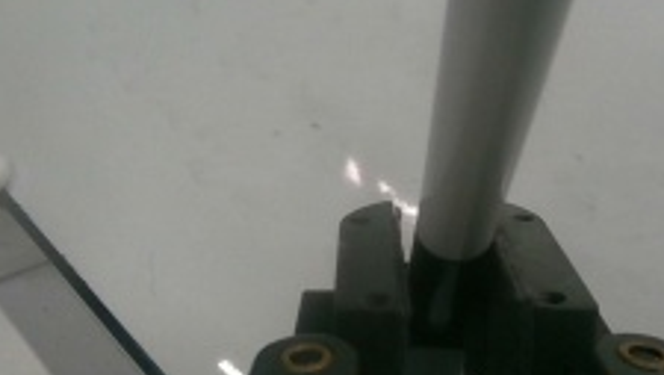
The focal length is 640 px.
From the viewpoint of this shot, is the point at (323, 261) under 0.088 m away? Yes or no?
no
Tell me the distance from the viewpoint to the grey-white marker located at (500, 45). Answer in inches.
2.4 in
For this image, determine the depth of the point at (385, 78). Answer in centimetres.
14.7 cm
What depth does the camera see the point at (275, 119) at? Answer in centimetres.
15.3 cm
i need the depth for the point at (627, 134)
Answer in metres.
0.122 m
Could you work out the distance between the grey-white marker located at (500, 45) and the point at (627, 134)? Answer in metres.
0.074 m
